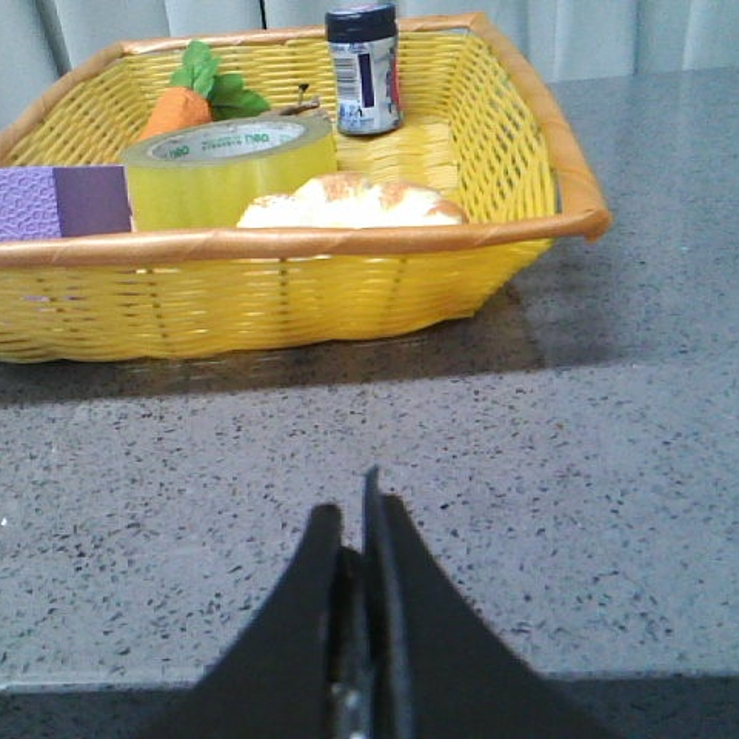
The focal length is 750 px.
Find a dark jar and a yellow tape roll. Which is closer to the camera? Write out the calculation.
Dark jar: pixel (362, 66), depth ≈ 50.8 cm
Yellow tape roll: pixel (230, 170), depth ≈ 34.3 cm
Comparison: 34.3 < 50.8
Answer: yellow tape roll
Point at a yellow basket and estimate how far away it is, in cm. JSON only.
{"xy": [319, 291], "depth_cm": 27.6}
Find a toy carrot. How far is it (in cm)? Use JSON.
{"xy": [177, 103], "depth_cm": 51.5}
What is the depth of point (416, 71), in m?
0.564
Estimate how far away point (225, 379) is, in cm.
29.8
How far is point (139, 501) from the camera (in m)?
0.238
